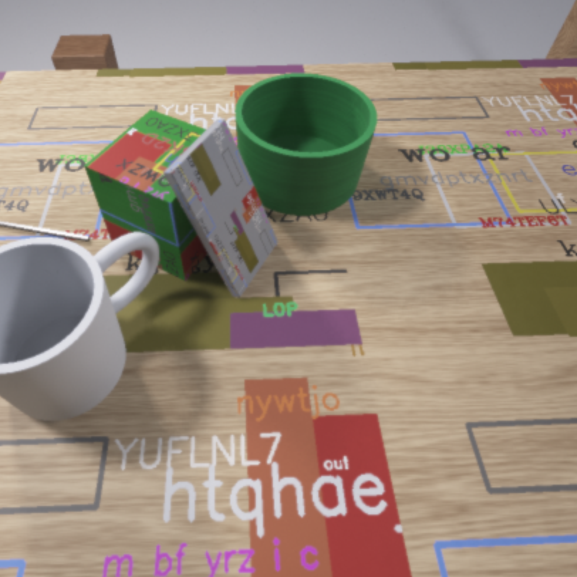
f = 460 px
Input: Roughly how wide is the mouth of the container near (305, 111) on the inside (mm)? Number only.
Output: 92
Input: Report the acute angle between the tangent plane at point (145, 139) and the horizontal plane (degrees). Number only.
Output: 0
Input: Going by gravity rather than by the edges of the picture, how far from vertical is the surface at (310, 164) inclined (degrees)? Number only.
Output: 0
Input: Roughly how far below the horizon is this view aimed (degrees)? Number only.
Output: 56
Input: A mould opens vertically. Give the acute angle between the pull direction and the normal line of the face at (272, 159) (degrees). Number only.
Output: 88
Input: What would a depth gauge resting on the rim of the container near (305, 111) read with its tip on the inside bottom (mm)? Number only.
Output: 54
